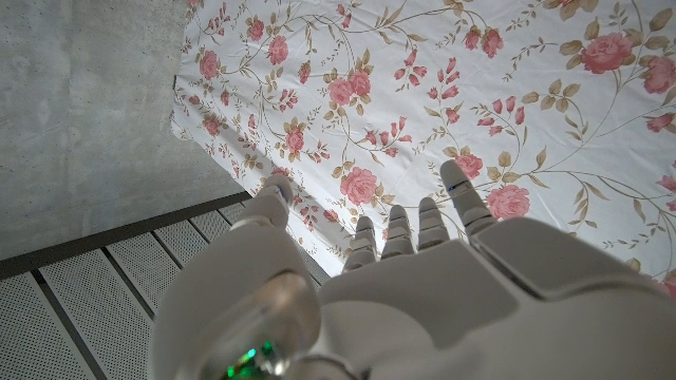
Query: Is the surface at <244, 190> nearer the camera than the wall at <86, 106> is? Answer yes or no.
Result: no
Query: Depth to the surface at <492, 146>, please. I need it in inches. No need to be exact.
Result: Close to 16 inches.
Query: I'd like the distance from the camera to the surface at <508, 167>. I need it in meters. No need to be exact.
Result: It's 0.41 meters away.
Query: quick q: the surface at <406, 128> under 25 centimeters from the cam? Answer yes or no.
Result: no
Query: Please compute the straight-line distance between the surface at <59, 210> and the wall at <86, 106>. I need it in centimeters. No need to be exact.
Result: I get 43 centimeters.
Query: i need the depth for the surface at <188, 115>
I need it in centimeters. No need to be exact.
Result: I'd say 82 centimeters.
